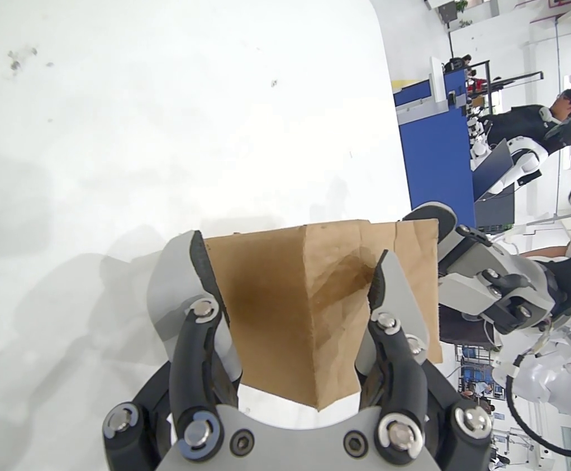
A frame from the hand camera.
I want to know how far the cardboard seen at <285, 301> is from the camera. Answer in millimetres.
113
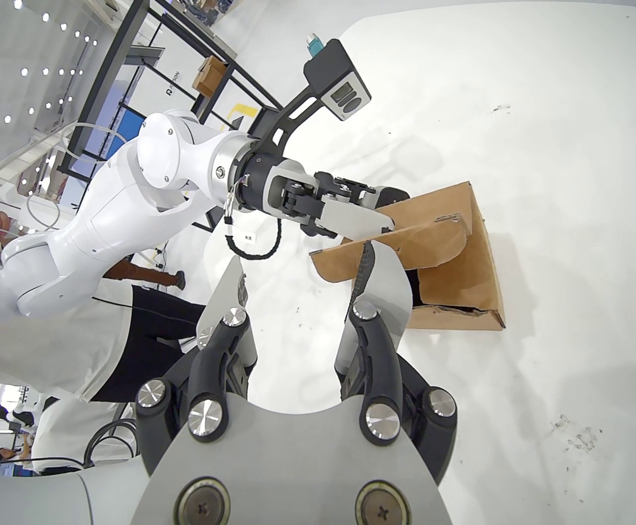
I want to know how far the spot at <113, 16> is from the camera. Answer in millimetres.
3598
